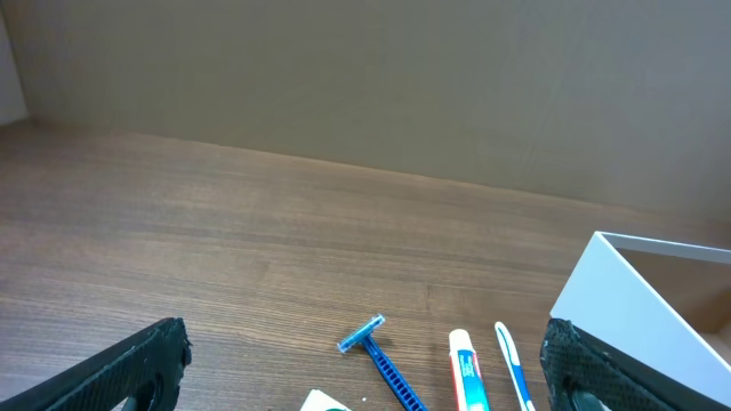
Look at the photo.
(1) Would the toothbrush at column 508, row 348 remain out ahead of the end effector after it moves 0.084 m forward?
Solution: Yes.
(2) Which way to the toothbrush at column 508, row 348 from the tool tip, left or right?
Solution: Looks like right.
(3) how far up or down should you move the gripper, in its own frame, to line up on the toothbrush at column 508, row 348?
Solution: The gripper should go 0.173 m down.
